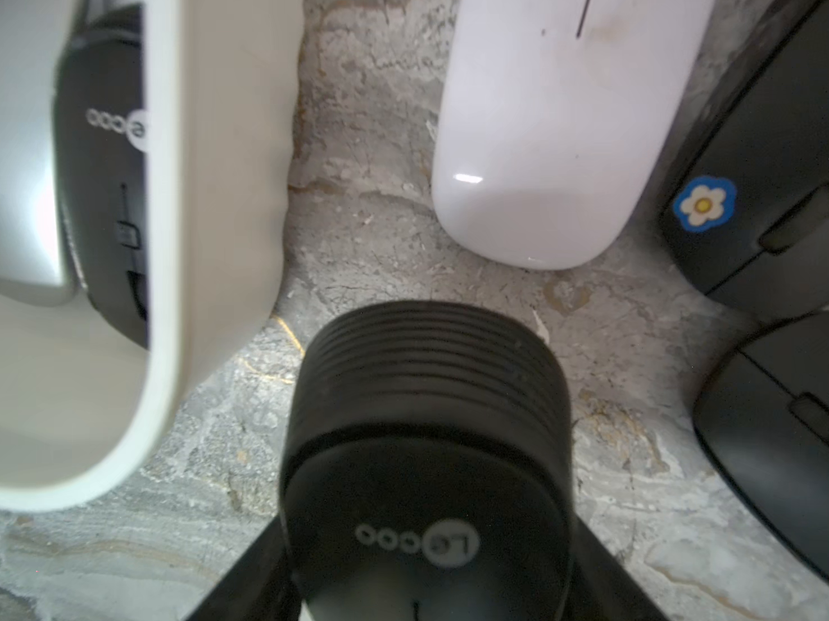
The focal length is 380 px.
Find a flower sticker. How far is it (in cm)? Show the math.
Pixel: (706, 199)
Opposite edges: (696, 177), (714, 226)
Size in pixels = √((714 − 696)² + (226 − 177)²) = 52 px
Real size ≈ 1.3 cm
Depth = focal length × real size ÷ size in pixels = 380 × 1.3 ÷ 52 = 9.5 cm
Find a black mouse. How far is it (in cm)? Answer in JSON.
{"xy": [99, 114], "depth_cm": 9.8}
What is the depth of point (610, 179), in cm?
9.6
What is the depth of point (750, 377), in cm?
10.8
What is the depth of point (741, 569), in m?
0.14
